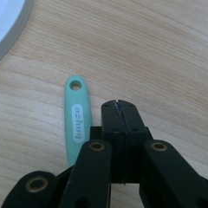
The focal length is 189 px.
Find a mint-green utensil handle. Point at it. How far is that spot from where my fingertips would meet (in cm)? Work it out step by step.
Where the fingertips would meet: at (116, 114), depth ~ 11.2 cm
Mint-green utensil handle: at (77, 117), depth ~ 11.9 cm
Forward = object depth - fingertip depth = 11.9 - 11.2 = 0.7 cm
Right of the fingertips ~ -2.4 cm
Down from the fingertips ~ 0.2 cm
Straight-line distance = sqrt(forward**2 + right**2 + down**2) = sqrt(0.7**2 + (-2.4)**2 + 0.2**2) = 2.5 cm
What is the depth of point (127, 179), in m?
0.08
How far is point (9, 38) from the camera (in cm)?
13.6
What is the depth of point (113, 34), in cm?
15.3
